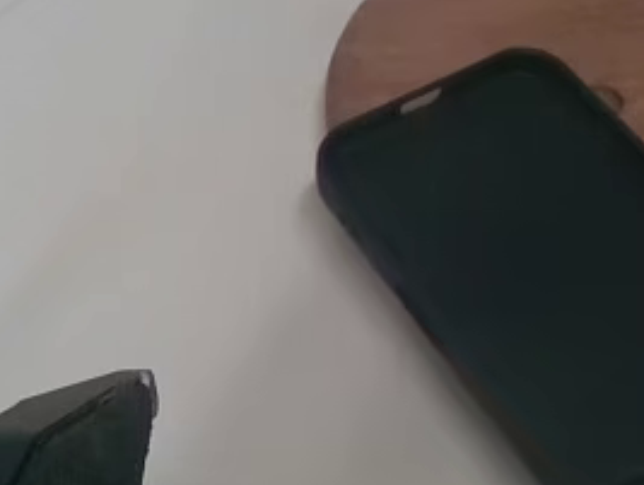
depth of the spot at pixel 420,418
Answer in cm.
Depth: 20.2 centimetres.

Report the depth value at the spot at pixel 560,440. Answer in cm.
Around 18.9 centimetres.

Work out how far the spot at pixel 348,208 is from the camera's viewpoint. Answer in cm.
The camera is 22.4 centimetres from the spot at pixel 348,208.

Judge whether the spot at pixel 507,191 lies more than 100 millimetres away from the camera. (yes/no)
Yes

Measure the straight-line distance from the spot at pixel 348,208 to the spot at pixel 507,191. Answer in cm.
Around 3.8 centimetres, point to point.

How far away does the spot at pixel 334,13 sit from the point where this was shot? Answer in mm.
Estimated at 278 millimetres.

